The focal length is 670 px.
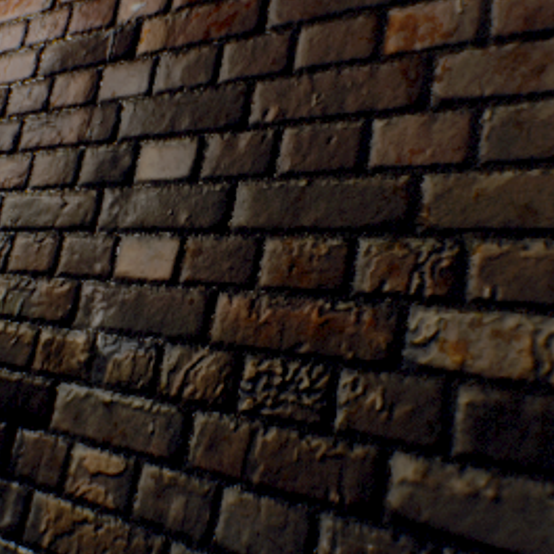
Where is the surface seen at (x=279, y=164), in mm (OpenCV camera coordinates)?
(0, -185, 1073)

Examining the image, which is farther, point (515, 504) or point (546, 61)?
point (546, 61)

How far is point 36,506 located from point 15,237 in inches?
21.5

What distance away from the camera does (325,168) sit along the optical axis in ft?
3.37

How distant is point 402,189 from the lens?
3.13ft

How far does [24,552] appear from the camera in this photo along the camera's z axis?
3.74 ft

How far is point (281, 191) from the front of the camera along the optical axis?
1058 mm

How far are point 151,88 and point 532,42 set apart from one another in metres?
0.69

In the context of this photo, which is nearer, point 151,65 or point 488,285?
point 488,285

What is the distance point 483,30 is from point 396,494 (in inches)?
25.0

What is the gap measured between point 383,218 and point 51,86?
35.0 inches

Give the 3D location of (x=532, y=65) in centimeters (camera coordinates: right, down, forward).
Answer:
(33, -28, 90)

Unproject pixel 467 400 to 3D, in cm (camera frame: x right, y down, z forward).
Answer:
(22, 14, 85)

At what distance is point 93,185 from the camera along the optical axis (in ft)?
4.23

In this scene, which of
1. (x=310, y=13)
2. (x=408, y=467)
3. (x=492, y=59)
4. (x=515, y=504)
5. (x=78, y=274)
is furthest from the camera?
(x=78, y=274)

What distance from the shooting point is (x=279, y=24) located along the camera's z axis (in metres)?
1.14

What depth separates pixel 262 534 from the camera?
94 centimetres

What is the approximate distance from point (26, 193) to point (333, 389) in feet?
2.76

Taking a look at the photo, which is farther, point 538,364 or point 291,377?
point 291,377

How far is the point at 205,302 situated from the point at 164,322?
0.09 meters

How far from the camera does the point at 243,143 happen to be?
112 cm

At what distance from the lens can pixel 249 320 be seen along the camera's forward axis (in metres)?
1.03

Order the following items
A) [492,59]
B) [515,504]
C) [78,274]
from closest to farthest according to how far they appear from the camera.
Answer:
1. [515,504]
2. [492,59]
3. [78,274]
